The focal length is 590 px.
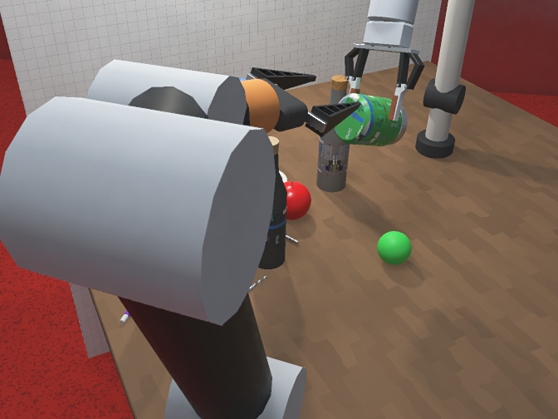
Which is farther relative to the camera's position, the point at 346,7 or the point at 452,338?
the point at 346,7

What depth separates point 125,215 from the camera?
27.4 cm

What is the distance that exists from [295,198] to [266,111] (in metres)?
0.47

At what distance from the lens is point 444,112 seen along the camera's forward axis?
1.26 m

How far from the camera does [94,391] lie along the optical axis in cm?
167.8

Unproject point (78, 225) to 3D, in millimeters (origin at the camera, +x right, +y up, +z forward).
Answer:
(-98, -8, 281)

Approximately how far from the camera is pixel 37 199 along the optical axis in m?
0.29

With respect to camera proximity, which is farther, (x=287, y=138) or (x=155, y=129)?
(x=287, y=138)

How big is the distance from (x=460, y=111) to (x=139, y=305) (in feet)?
4.28

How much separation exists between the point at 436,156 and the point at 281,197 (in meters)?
0.52

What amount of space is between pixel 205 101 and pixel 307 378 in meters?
0.47

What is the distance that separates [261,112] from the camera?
0.61m

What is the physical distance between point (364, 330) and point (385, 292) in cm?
9.5

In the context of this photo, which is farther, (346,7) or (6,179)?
(346,7)

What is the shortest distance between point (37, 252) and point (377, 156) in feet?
3.53

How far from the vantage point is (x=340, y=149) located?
1135mm

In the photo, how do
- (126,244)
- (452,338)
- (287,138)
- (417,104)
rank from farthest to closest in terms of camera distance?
(417,104), (287,138), (452,338), (126,244)

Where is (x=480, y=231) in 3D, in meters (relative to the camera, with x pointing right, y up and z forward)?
(0.368, -0.040, 1.095)

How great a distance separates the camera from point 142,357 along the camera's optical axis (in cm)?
83.4

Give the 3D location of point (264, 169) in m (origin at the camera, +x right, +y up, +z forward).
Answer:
(-0.008, 0.023, 0.331)

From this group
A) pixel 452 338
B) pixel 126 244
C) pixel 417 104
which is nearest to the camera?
pixel 126 244

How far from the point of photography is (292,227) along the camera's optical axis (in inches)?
43.05

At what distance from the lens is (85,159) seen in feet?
0.93
